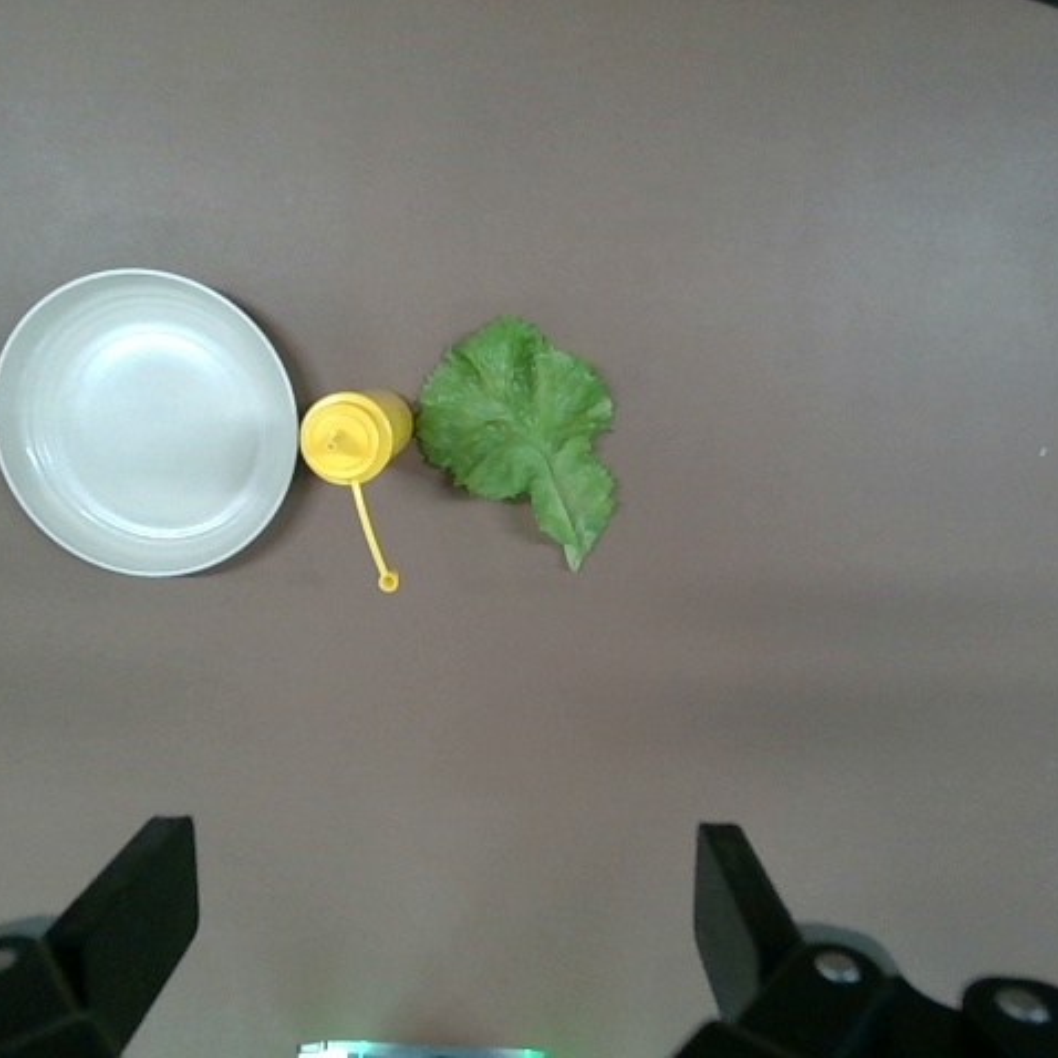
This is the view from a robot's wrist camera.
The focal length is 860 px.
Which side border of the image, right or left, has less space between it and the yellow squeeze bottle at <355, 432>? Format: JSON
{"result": "left"}
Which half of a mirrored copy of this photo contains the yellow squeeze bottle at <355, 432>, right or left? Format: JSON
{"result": "right"}
